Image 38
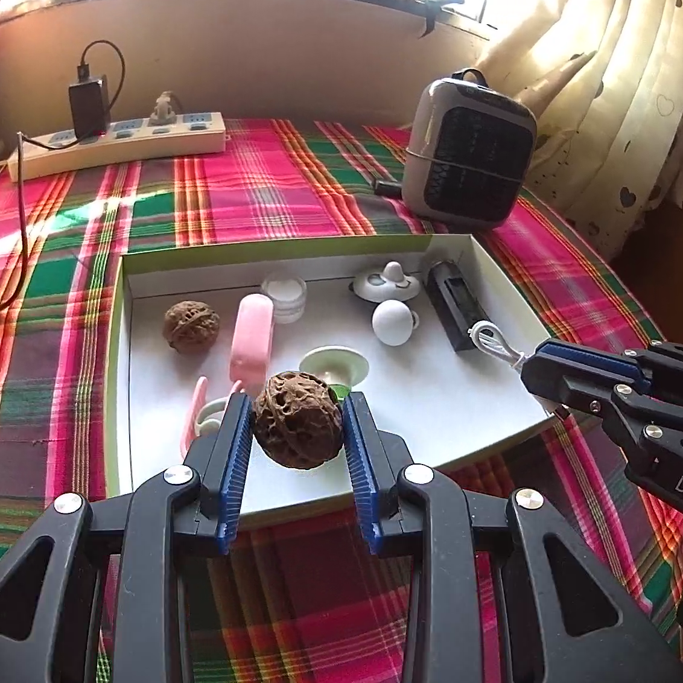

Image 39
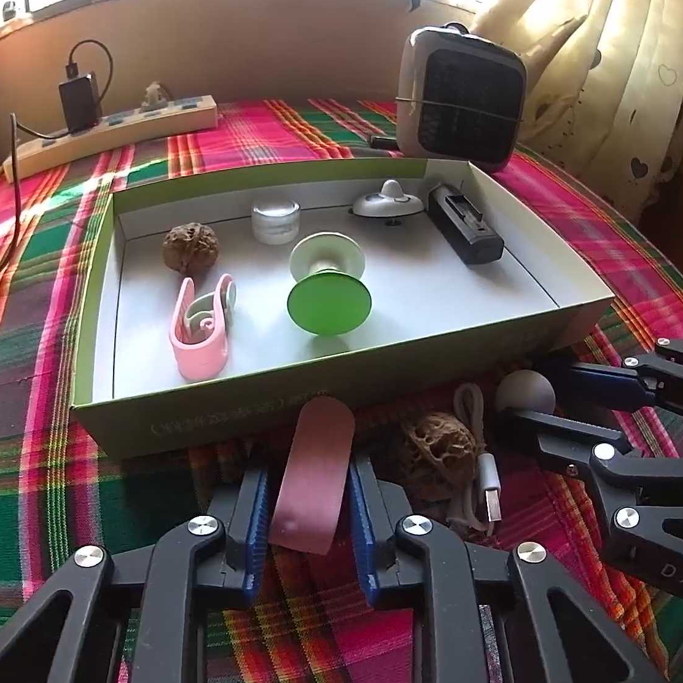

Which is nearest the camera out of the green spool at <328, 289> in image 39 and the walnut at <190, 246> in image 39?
The green spool.

